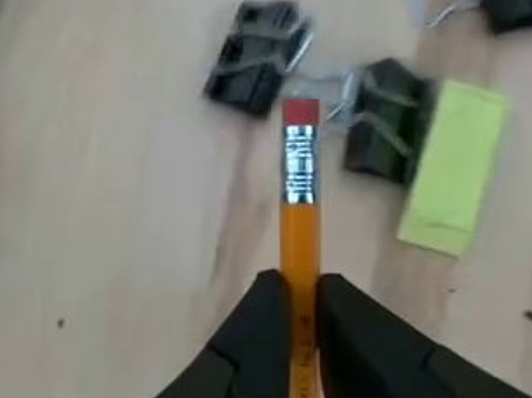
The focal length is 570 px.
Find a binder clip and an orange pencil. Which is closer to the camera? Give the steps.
Binder clip: at (268, 42), depth ≈ 16.0 cm
Orange pencil: at (299, 214), depth ≈ 9.7 cm
Comparison: 9.7 < 16.0
Closer to the camera: orange pencil
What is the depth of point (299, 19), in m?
0.16
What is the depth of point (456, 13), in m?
0.17
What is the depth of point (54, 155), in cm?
16.7
